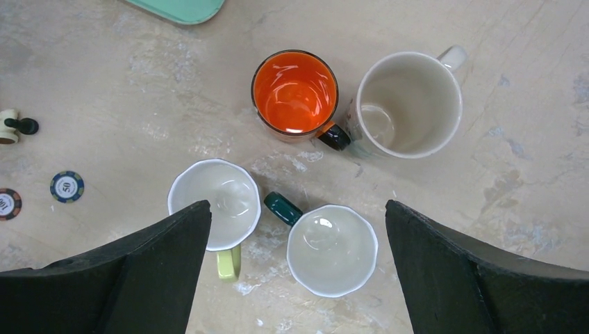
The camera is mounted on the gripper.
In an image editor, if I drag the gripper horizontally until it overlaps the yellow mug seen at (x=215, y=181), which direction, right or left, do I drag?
left
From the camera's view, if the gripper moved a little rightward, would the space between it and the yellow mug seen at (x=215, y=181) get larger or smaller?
larger
